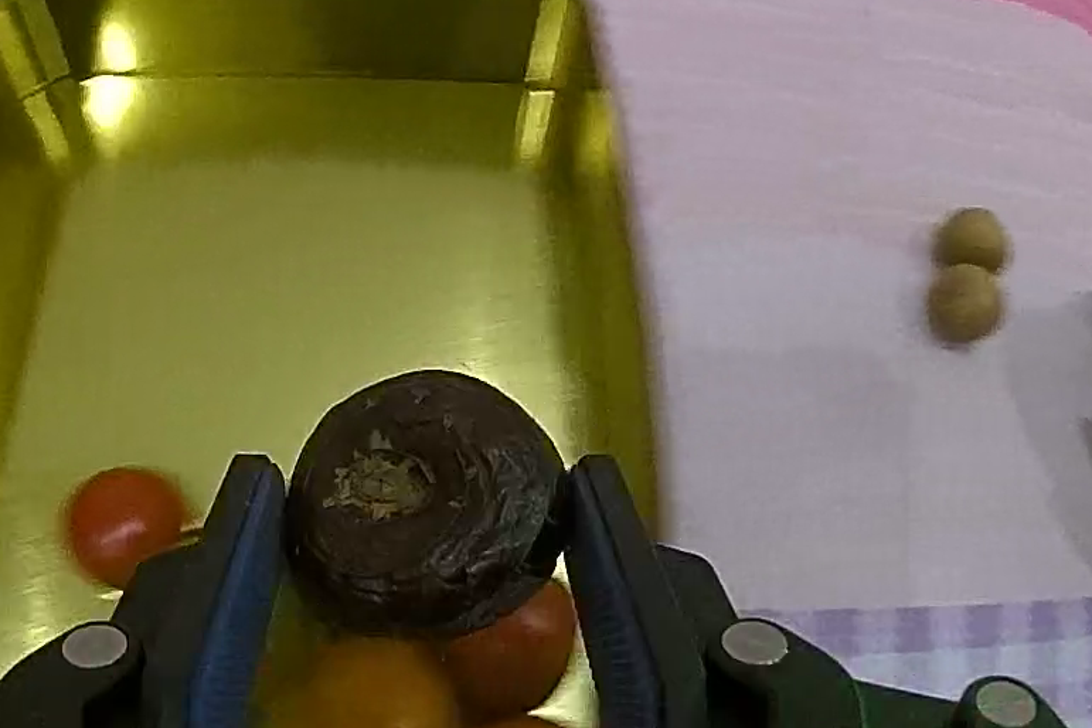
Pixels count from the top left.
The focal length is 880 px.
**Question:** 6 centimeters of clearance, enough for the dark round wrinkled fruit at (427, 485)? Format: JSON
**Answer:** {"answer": true}

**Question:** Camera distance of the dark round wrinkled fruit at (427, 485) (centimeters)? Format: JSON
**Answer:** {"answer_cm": 11.1}

